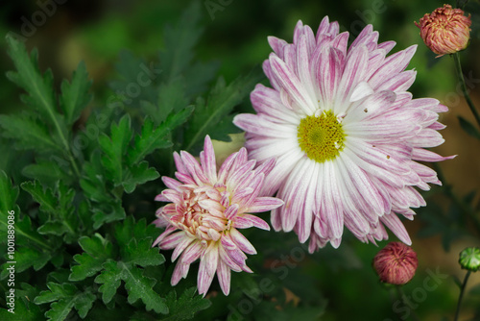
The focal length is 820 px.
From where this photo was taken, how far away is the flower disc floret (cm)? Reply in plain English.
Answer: Depth: 27.0 cm.
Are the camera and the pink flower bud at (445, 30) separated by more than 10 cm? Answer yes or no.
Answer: yes
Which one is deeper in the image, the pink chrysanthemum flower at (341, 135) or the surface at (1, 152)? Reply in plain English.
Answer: Probably the surface at (1, 152).
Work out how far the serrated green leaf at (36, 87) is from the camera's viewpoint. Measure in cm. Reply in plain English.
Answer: Looks like 30.0 cm.
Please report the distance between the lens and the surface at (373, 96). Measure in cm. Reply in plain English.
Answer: 24.7 cm.
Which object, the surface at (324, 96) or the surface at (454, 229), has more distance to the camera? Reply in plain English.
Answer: Probably the surface at (454, 229).
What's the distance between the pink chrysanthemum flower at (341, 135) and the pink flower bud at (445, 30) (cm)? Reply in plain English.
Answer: About 4.6 cm, straight-line.
